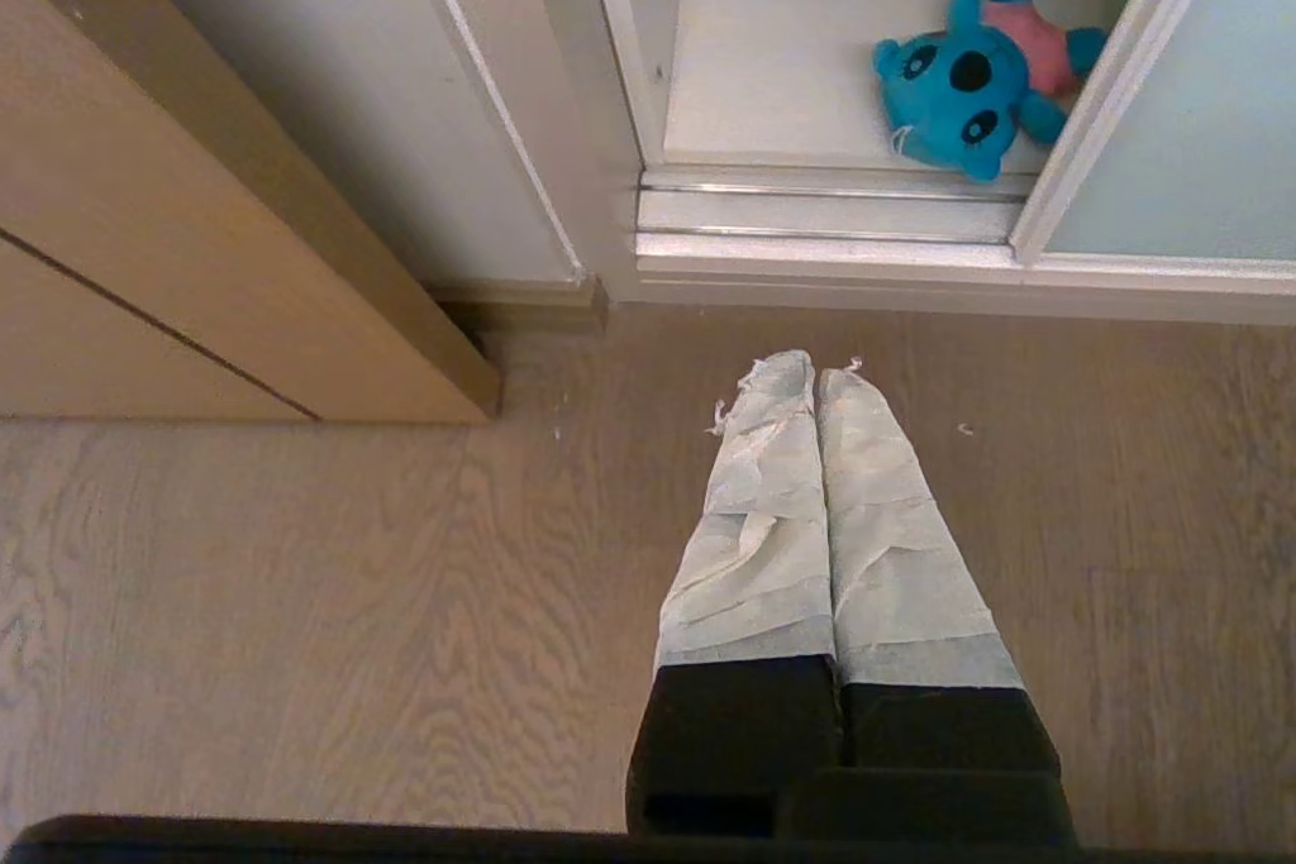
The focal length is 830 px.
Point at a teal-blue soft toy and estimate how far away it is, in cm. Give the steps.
Position in the image: (972, 77)
Opposite edges: (894, 146), (1054, 26)
Size in pixels = sqrt((1054 - 894)^2 + (146 - 26)^2) = 200 px
Physical size: about 16.7 cm
Depth = focal length * physical size / size in pixels = 830 * 16.7 / 200 = 69.3 cm
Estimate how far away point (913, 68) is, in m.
0.67
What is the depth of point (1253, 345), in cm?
74.7
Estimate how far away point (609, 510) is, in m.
0.72
